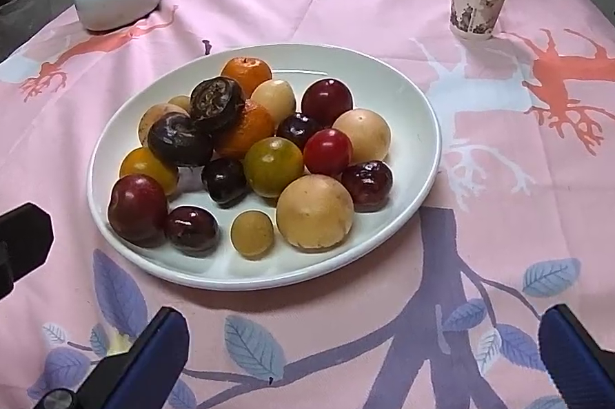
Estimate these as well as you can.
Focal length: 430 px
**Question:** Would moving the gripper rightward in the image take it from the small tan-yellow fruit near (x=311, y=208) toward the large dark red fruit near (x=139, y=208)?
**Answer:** no

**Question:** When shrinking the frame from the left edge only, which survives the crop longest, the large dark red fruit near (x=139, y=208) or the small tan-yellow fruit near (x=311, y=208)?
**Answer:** the small tan-yellow fruit

